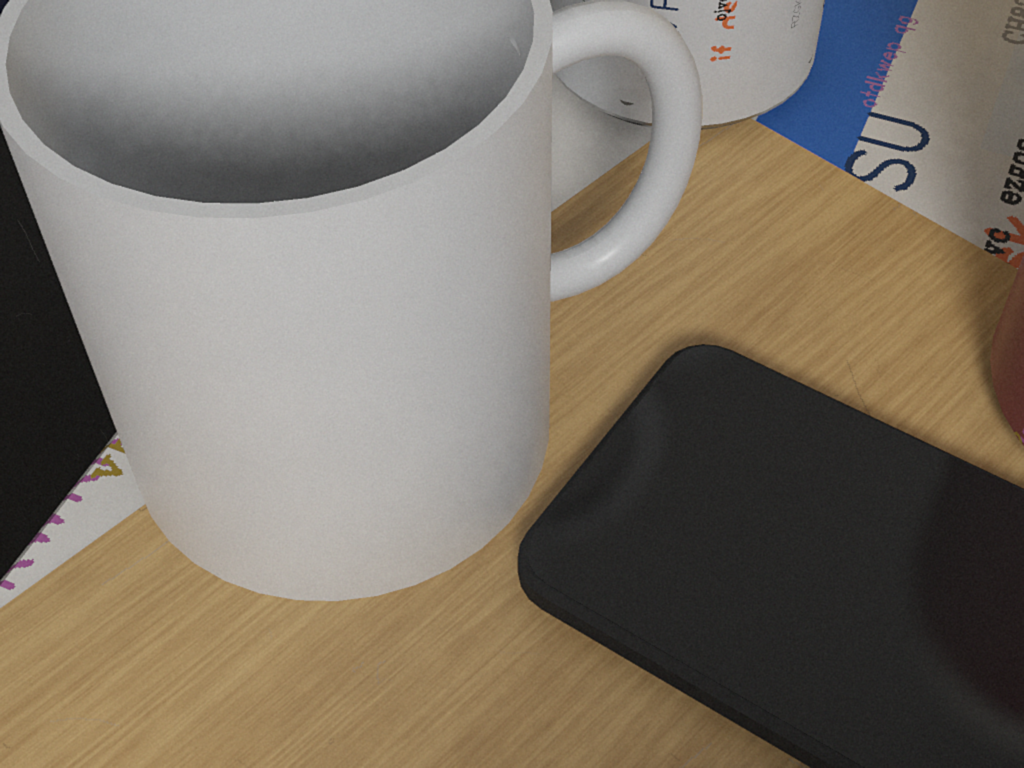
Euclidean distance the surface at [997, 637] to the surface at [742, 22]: 0.16 meters
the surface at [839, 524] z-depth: 0.28 meters
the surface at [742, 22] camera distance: 0.34 meters
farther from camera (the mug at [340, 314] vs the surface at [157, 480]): the surface at [157, 480]
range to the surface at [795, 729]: 0.25 meters
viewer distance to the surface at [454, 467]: 0.26 meters
